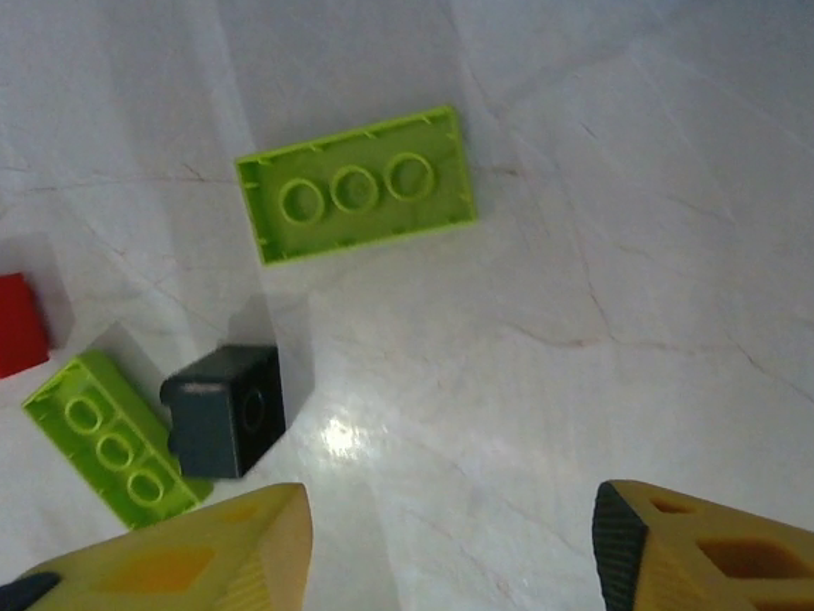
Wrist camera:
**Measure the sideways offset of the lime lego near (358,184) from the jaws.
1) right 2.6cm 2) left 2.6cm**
2

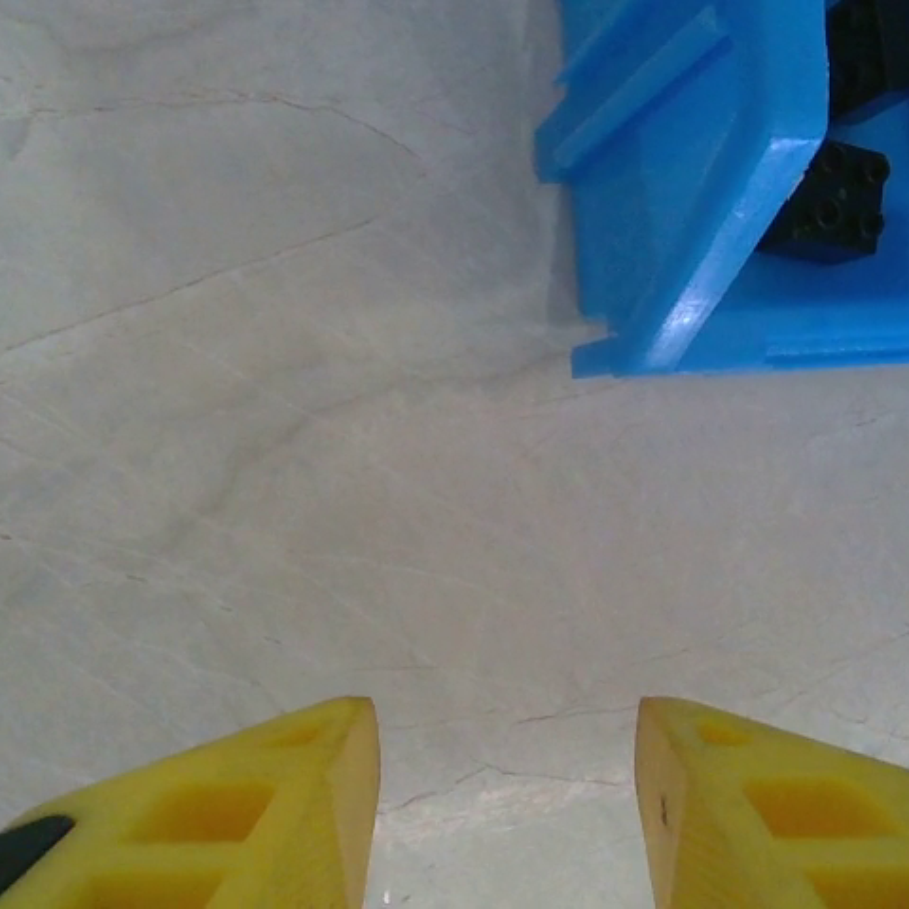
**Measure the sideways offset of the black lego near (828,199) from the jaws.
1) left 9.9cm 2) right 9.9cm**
2

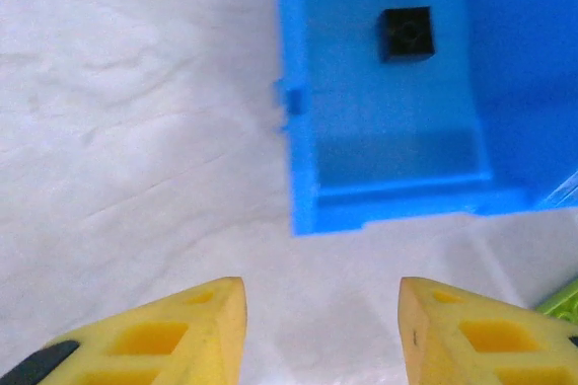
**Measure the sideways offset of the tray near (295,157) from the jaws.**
Left 1.0cm.

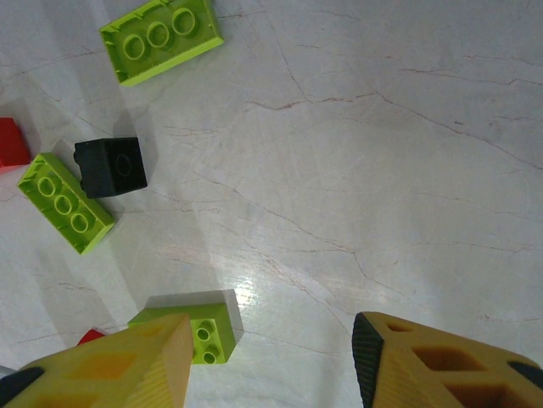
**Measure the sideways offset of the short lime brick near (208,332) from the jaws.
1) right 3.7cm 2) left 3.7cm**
2

